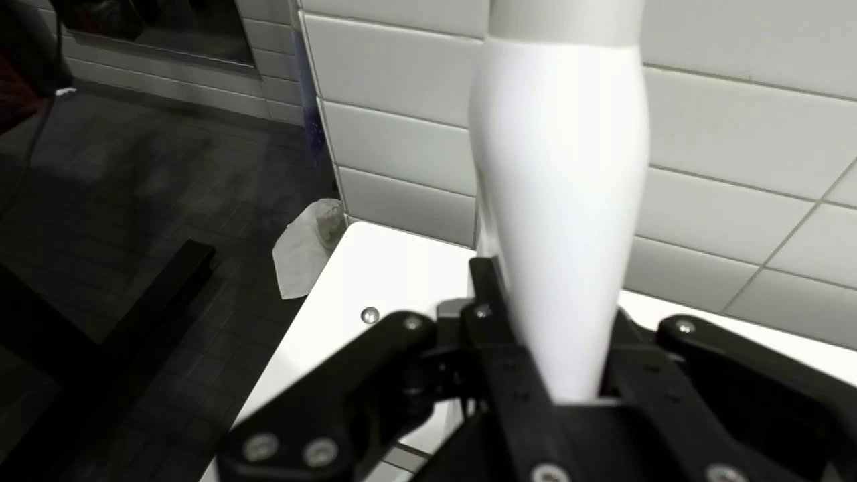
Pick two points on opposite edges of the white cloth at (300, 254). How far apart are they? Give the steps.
Physical span ≈ 21.6 cm
Edges: (280, 290), (331, 200)
Span in the image = √((331 − 280)² + (290 − 200)²) = 103 px
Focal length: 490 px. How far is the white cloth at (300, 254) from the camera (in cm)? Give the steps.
Depth = focal length × physical span / span in the image = 490 × 21.6 / 103 = 102.8 cm
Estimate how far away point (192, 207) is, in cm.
116.8
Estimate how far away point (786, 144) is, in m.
0.302
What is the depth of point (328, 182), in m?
1.196
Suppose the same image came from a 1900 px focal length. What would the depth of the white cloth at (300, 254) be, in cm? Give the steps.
Depth = focal length × physical span / span in the image = 1900 × 21.6 / 103 = 398.4 cm
